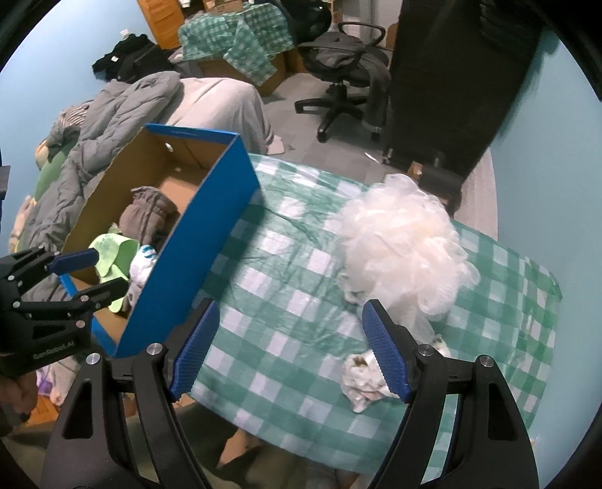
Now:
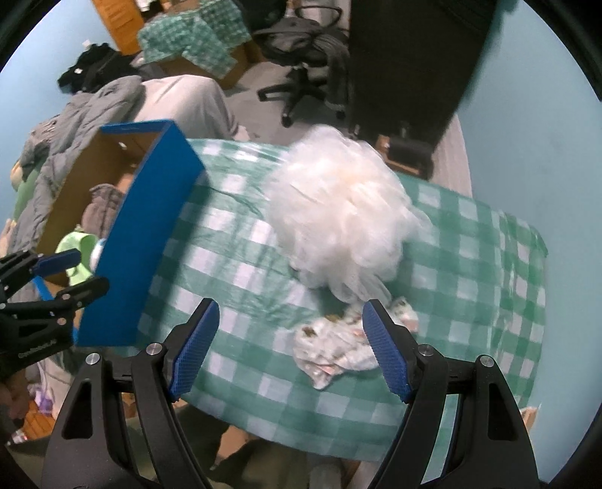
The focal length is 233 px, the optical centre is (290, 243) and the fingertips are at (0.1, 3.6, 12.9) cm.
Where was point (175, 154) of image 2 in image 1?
[236, 169]
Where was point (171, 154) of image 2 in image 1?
[233, 169]
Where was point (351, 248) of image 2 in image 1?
[418, 297]
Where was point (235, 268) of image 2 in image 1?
[290, 294]
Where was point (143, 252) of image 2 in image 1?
[193, 267]
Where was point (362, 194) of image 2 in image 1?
[431, 248]
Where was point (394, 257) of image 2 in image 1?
[448, 306]
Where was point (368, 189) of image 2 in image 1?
[436, 243]
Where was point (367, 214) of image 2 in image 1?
[434, 268]
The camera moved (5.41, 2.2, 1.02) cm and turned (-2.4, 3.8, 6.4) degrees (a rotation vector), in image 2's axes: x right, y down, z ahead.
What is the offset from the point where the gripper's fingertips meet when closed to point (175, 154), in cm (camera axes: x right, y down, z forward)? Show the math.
Match in image 1: (236, 169)
Lens distortion: too large to triangulate
Estimated depth ≈ 26.5 cm
Right of the camera ≈ -15.3 cm
Down from the camera ≈ -11.9 cm
Offset = (right, down, depth) - fingertips = (-15.3, -11.9, 26.5) - (0.1, 3.6, 12.9) = (-15.4, -15.5, 13.6) cm
Between the fingers? no
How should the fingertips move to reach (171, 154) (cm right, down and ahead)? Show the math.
Match in image 1: (233, 169)
Lens distortion: too large to triangulate
Estimated depth ≈ 25.9 cm
Right of the camera ≈ -15.5 cm
Down from the camera ≈ -11.6 cm
Offset = (right, down, depth) - fingertips = (-15.5, -11.6, 25.9) - (0.1, 3.6, 12.9) = (-15.6, -15.2, 13.0) cm
Between the fingers? no
